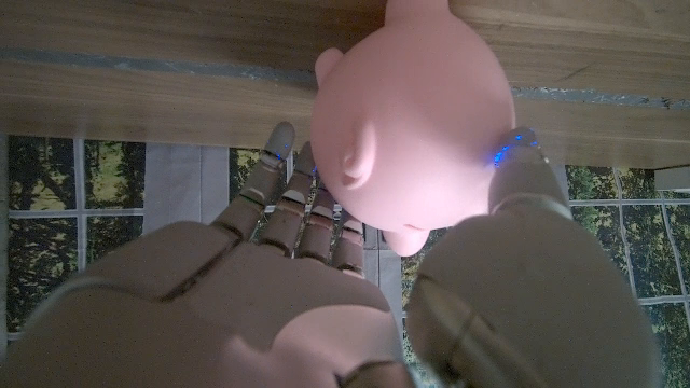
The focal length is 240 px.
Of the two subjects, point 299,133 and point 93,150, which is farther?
point 93,150

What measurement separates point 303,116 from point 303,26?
0.470ft

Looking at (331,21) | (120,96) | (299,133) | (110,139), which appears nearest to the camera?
(331,21)

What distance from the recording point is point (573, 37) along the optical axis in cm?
15.9

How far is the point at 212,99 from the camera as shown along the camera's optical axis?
0.847 feet

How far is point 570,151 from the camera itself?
415 mm

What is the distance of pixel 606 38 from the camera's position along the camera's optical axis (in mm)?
160

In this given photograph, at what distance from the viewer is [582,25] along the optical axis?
0.491 feet

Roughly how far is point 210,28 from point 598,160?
0.648 metres

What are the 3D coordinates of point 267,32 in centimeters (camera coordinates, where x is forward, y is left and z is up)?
(16.2, 5.5, 10.5)

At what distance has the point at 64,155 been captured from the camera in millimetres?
440

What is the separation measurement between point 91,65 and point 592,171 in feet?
2.689

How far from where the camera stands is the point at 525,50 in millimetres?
171

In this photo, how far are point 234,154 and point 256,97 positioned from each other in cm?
24.0

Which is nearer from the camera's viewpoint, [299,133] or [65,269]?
[299,133]

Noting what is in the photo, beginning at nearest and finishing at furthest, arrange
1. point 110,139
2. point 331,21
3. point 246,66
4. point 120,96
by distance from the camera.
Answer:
point 331,21 < point 246,66 < point 120,96 < point 110,139

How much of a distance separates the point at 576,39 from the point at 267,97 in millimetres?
253

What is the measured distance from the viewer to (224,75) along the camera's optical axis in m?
0.212

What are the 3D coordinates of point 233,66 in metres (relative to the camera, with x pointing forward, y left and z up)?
(0.199, 0.096, 0.104)

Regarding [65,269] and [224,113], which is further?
[65,269]

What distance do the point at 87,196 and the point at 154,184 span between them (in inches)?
4.86

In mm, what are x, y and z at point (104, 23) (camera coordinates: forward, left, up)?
(157, 159, 108)

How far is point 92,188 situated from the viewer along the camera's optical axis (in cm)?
44.6
